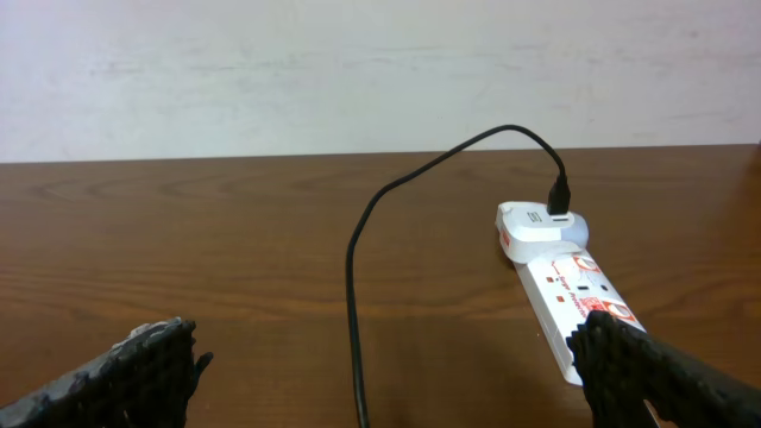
how much further forward from the fingertips to the white adapter @ (x=542, y=238)
Report lengths in inches. Tell me briefly.
The white adapter @ (x=542, y=238): 8.4 inches.
What direction, left or right, puts the gripper in line with the white adapter @ (x=542, y=238)? Tell me briefly.
I'd say right.
